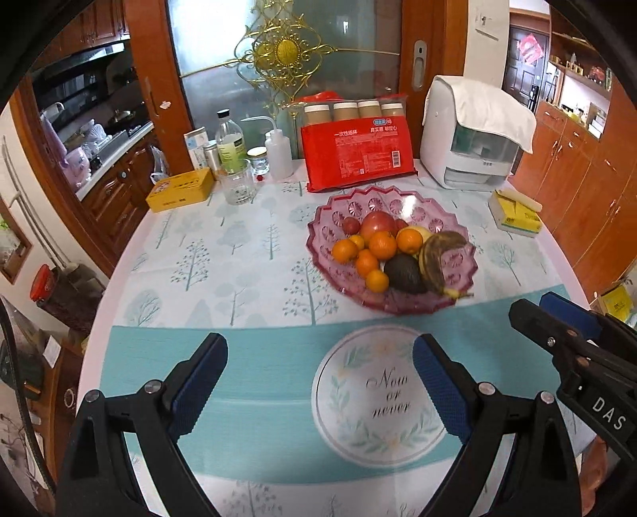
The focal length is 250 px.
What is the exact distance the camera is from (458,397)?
0.217 ft

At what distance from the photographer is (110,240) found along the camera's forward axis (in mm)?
1044

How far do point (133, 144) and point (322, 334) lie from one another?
178.6 centimetres

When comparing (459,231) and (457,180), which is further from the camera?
(457,180)

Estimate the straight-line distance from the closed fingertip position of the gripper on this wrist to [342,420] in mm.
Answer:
213

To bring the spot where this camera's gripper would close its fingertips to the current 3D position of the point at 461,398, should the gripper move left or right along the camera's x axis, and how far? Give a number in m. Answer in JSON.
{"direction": "right", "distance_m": 0.049}

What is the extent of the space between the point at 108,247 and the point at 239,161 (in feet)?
3.486

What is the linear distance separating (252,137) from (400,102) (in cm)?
42.3

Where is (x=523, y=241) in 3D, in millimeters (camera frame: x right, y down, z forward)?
(508, -70, 439)

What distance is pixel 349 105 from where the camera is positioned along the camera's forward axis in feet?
1.485

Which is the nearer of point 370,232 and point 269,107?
point 370,232

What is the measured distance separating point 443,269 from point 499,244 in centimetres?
21.6

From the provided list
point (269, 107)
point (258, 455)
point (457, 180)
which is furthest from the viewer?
point (269, 107)

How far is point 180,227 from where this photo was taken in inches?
20.15

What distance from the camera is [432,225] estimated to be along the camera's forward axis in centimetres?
41.9

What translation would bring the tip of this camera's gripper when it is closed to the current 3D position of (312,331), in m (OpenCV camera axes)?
(-0.006, 0.056, 0.220)

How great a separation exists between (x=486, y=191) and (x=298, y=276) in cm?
59.0

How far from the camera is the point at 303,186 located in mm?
577

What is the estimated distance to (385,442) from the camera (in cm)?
24.6

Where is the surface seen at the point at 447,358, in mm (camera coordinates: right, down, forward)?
(54, 37, 87)

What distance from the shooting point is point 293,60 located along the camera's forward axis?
454 mm

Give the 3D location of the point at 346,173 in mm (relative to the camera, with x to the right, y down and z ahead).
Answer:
(67, -215, 519)

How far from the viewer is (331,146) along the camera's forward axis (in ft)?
1.571

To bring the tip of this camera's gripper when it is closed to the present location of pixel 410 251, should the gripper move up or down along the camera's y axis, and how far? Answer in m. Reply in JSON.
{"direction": "up", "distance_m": 0.062}

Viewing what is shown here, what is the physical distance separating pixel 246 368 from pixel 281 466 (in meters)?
0.147

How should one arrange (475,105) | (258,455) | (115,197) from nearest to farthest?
(258,455)
(475,105)
(115,197)

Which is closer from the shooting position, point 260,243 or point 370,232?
point 370,232
